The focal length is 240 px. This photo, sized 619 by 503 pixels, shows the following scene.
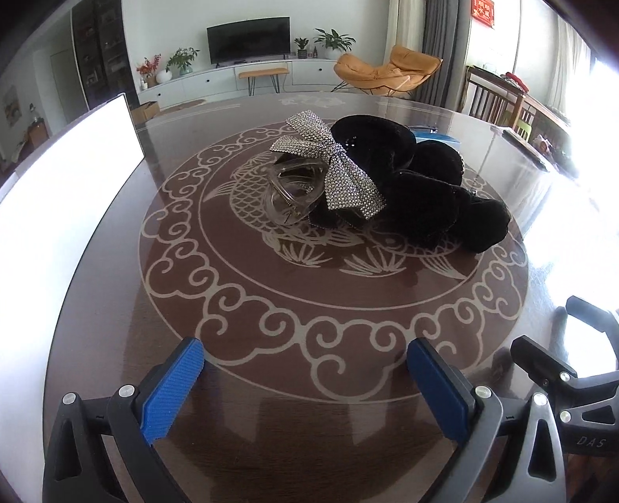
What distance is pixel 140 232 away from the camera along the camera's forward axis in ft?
0.545

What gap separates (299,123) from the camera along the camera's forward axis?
0.148 metres

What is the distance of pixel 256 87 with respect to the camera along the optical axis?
2125 millimetres

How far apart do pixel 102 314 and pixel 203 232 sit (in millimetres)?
98

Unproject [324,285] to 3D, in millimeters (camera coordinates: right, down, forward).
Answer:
(9, 20, 137)

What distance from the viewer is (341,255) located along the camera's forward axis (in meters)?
0.152

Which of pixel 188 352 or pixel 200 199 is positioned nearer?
pixel 188 352

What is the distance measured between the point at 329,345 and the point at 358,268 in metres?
0.052

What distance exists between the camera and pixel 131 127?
0.218m

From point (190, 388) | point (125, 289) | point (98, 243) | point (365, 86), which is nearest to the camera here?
point (190, 388)

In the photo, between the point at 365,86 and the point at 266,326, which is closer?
the point at 266,326

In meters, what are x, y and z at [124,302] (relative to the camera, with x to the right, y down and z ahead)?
(-0.124, 0.031, 0.125)

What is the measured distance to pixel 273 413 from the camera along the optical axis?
9.2 cm

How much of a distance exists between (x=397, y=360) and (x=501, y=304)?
3.75 inches

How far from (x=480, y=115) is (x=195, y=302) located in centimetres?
251.7

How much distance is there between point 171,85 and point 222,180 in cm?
286.2

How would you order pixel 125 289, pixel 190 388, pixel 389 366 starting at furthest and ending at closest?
pixel 125 289
pixel 389 366
pixel 190 388

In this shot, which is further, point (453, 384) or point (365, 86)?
point (365, 86)

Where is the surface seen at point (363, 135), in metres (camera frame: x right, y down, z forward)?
(0.037, -0.079, 0.148)

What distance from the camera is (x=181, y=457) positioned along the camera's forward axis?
0.071 m

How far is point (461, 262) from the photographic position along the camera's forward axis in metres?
0.151

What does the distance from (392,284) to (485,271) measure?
0.272 feet

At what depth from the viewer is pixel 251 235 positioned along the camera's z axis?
161 mm
